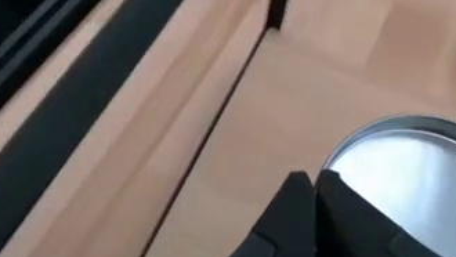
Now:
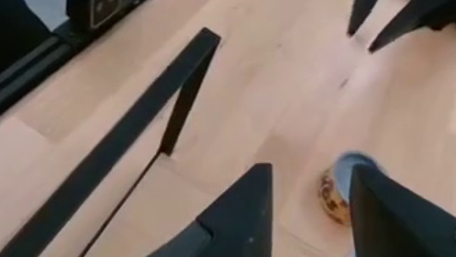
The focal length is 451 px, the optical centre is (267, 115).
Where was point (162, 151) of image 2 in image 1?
[270, 25]
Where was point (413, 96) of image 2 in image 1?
out of view
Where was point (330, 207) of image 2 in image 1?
out of view
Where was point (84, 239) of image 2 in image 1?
[197, 145]
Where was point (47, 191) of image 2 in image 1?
[145, 97]
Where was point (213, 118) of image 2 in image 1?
out of view
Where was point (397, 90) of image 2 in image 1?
out of view
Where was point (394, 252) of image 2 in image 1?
on the gripper
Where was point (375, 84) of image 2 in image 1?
out of view
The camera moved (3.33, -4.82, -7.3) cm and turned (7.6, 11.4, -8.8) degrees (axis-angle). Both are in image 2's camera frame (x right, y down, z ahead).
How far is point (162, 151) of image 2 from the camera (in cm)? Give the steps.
Same point in image 1: (270, 25)
Lens distortion: small
With the camera's turn undone = (270, 25) rotated by (-7.6, -11.4, 8.8) degrees = (189, 80)
Parallax in y = 80 - 151 = -71 px
Pixels from centre = 80 - 115 = -35 px
Depth = (focal length * move down - pixels from centre * move ahead) / parallax = (451 * (-4.82) - (-35) * (-7.3)) / (-71) = (-2173.82 - 255.5) / (-71) = -2429.32 / (-71) = 34.2 cm
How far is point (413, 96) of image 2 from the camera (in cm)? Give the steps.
Same point in image 1: out of view, so can't triangulate
Depth by eye ~ 57.0 cm
